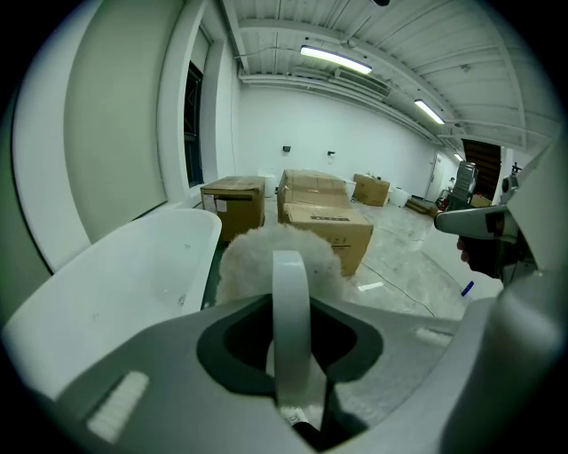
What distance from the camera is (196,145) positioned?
4.357 feet

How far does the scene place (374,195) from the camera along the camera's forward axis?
2.637 metres

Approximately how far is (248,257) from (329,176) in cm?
120.3

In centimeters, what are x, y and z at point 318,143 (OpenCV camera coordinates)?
(73.3, -188.5, 262.6)

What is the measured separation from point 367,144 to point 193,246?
387.7 cm

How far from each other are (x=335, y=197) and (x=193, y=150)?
1741 millimetres

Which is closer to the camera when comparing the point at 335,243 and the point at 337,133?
the point at 335,243

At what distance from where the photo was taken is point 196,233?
556 mm

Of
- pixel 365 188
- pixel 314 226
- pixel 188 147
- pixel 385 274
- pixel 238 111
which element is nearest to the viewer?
pixel 314 226

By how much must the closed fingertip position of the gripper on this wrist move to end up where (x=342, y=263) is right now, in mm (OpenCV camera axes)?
(380, 190, 744)

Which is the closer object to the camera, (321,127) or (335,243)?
(335,243)

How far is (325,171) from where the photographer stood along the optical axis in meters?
2.948

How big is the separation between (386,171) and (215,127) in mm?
4030

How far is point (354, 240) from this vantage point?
765 mm

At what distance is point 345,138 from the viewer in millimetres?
2589

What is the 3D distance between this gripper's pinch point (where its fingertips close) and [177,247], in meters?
0.708

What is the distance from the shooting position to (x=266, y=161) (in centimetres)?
271.2

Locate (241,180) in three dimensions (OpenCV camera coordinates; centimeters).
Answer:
(-42.5, -47.1, 124.1)

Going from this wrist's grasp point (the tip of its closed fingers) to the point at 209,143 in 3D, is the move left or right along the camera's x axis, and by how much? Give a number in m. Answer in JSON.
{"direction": "left", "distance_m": 0.929}

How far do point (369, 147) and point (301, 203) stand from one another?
10.480 ft

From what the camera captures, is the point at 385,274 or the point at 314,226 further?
the point at 385,274

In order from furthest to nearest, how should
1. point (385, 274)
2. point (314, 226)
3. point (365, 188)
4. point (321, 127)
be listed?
point (365, 188) > point (321, 127) > point (385, 274) > point (314, 226)

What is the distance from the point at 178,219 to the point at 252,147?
257.5 cm

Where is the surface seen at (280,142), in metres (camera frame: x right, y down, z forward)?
(-0.106, -1.824, 2.550)

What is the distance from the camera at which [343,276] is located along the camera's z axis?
92.7cm

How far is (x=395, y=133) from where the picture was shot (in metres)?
2.485

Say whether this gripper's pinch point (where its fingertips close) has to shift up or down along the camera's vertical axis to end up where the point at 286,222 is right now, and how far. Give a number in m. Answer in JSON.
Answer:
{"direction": "up", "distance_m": 0.088}
